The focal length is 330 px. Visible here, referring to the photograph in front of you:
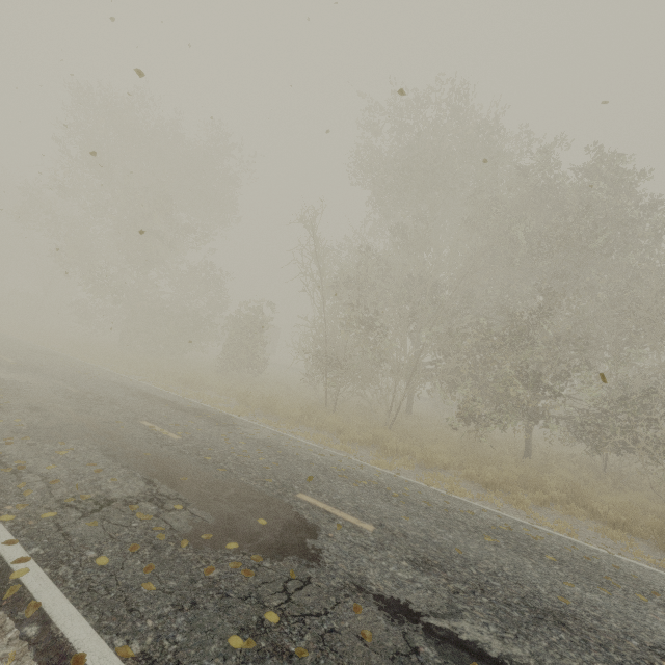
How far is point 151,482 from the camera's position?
5508 mm

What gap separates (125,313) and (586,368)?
30.4m

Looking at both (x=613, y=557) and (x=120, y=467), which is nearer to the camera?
(x=120, y=467)

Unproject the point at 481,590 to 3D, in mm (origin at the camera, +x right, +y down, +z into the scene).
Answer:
(1948, 3373, 4344)

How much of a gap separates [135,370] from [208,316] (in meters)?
8.45

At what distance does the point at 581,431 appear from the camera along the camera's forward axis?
40.6 ft

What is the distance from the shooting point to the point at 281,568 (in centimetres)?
403

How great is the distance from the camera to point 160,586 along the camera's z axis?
3.45 meters

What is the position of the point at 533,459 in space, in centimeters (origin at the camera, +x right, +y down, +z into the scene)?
(907, 574, 1499)

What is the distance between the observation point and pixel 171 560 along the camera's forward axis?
12.6 ft

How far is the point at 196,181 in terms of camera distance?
24.8 meters

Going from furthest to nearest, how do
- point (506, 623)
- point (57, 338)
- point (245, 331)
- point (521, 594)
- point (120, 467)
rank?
1. point (57, 338)
2. point (245, 331)
3. point (120, 467)
4. point (521, 594)
5. point (506, 623)

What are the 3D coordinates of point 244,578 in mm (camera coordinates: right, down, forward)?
(-996, 2787, 3771)

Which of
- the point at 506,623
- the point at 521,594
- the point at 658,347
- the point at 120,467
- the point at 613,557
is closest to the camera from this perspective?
the point at 506,623

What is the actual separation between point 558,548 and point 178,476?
7.15 m

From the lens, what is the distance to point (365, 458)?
1035cm

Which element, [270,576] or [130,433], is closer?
[270,576]

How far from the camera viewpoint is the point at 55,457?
577 centimetres

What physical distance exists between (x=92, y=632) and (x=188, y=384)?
1477 cm

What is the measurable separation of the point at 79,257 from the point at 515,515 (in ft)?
95.3

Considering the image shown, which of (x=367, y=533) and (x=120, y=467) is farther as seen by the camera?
(x=120, y=467)

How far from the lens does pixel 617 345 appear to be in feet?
45.6
